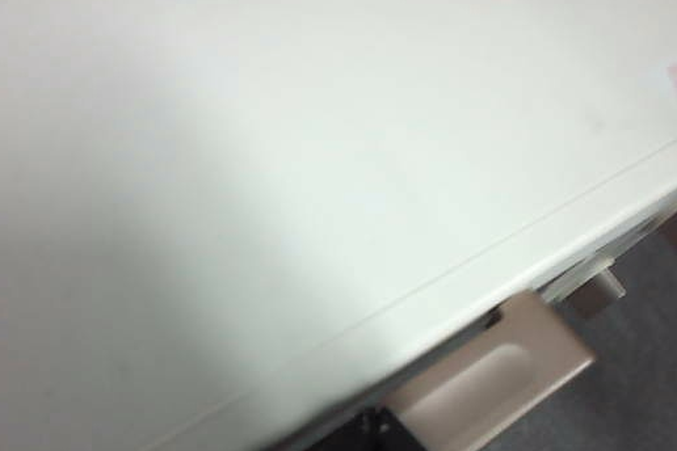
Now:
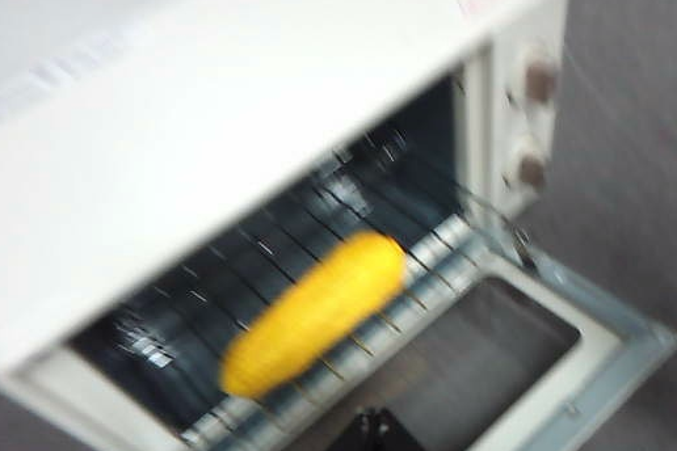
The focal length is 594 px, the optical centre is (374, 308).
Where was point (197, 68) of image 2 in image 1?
[178, 34]
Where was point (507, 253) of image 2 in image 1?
hidden
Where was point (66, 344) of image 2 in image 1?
out of view
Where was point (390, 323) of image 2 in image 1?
hidden
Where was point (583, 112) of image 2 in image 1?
hidden
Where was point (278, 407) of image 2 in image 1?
out of view
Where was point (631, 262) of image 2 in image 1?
[636, 419]
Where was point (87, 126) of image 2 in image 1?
out of view
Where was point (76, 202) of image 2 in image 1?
out of view
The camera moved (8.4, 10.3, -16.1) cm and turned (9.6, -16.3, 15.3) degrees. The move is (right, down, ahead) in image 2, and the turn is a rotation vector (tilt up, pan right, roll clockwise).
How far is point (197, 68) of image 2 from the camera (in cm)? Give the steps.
Match in image 1: (178, 34)
Lens distortion: small
With the camera's turn undone = (178, 34) rotated by (-9.6, 16.3, -15.3) degrees = (313, 191)
Parallax in y = 191 - 68 = 123 px
Pixels from centre = 191 - 308 = -117 px
Depth = (focal length * move down - pixels from centre * move ahead) / parallax = (594 * 10.3 - (-117) * (-16.1)) / 123 = (6118.2 - 1883.7) / 123 = 4234.5 / 123 = 34.4 cm
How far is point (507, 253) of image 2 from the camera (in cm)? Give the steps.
Match in image 1: hidden, so can't triangulate
Depth ≈ 48.8 cm
